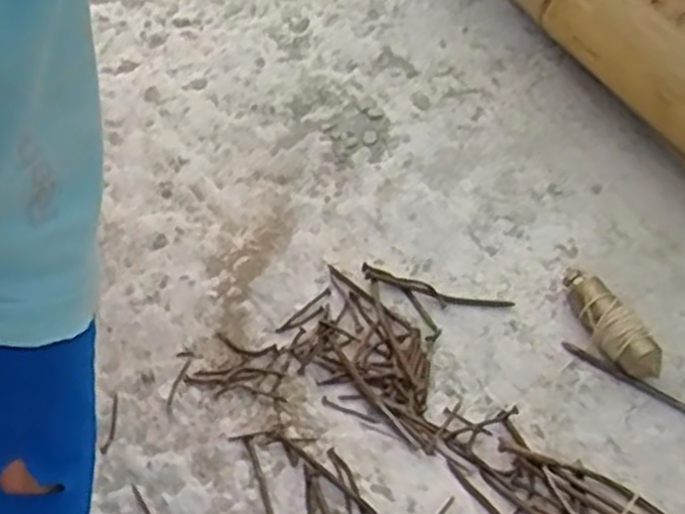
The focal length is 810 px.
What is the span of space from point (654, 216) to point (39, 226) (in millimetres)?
450

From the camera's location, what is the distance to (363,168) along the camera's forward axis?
0.602 meters

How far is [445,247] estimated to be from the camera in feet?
1.849

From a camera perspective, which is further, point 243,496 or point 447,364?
point 447,364

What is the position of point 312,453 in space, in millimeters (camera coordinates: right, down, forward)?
(-17, 114, 469)

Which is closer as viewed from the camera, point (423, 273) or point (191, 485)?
point (191, 485)

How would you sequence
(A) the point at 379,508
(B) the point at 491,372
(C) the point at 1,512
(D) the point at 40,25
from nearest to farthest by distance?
(D) the point at 40,25
(C) the point at 1,512
(A) the point at 379,508
(B) the point at 491,372

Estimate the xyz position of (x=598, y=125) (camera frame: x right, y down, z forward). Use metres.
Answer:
(0.195, -0.100, 0.626)

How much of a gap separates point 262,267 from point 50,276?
0.270 metres

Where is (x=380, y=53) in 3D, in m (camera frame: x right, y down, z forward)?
(0.032, -0.170, 0.680)

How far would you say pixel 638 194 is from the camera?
596 millimetres

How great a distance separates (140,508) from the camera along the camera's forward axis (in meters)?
0.450

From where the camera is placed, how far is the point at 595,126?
62.6 cm

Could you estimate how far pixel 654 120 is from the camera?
0.586m

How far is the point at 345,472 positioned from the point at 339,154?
24.9cm

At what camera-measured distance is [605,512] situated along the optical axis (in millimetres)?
452

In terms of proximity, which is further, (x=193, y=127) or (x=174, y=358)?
(x=193, y=127)

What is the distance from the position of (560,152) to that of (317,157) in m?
0.182

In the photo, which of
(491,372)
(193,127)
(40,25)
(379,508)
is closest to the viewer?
(40,25)

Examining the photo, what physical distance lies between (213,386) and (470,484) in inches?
6.47

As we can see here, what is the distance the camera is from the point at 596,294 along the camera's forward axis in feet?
1.682

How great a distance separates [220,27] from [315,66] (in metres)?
0.097

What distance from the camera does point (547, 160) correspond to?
0.610 m
